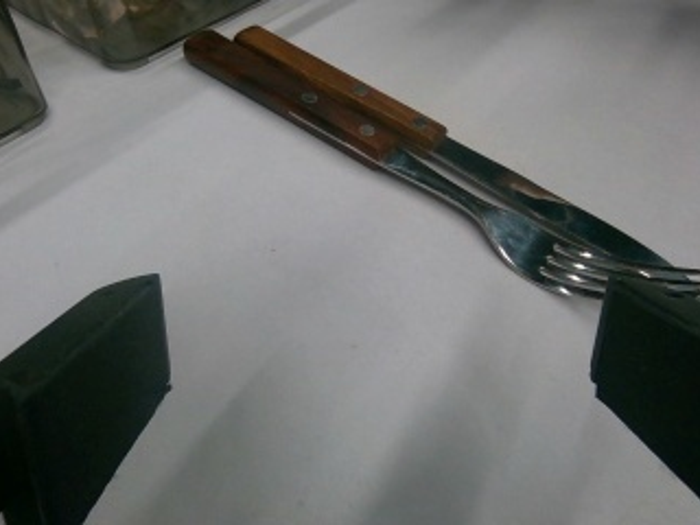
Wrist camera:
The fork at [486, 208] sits 165 mm from the camera.
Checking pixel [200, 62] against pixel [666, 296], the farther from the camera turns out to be pixel [200, 62].
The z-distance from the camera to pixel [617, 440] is 128 mm.
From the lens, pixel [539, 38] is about 253 mm away.
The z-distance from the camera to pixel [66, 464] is 62 mm.
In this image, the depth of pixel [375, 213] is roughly 164 mm.
